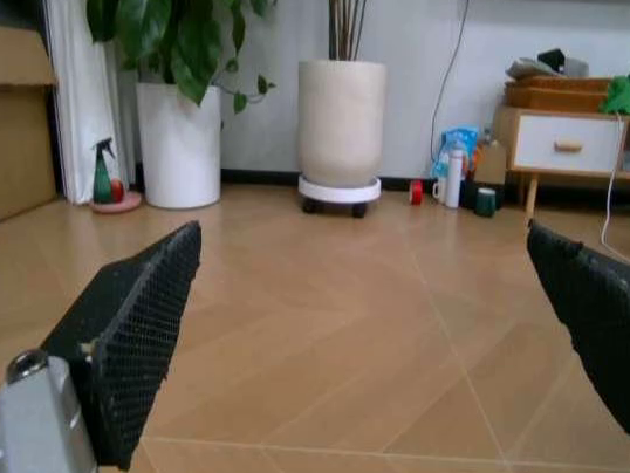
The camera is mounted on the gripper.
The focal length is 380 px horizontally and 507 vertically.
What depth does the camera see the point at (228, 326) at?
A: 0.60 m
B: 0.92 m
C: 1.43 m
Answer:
B
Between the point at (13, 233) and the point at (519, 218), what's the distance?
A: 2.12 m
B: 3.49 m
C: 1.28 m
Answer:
A
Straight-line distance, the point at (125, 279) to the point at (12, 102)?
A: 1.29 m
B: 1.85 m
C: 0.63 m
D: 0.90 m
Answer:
B
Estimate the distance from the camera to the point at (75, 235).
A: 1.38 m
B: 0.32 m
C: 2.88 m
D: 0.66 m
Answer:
A
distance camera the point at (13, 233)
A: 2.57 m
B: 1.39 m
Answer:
B
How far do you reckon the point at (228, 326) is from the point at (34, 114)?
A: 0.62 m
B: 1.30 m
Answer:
B
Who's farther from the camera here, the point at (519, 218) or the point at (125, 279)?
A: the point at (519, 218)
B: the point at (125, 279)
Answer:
A
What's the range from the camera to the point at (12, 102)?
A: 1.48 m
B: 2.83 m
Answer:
A
